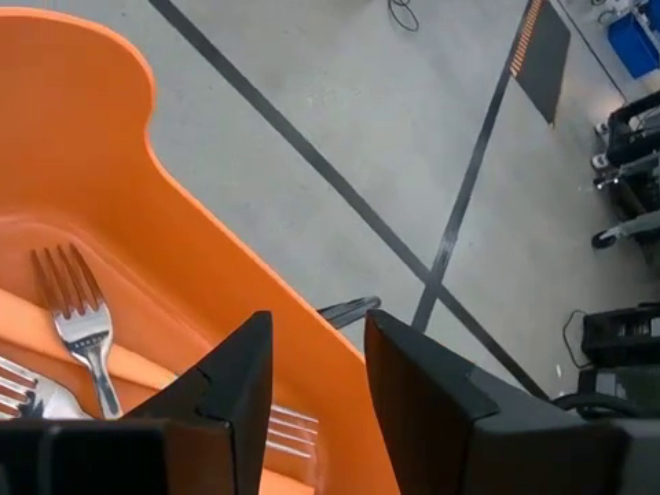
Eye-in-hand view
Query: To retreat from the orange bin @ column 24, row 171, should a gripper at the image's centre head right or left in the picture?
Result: right
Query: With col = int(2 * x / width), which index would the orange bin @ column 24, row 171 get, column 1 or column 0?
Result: column 0
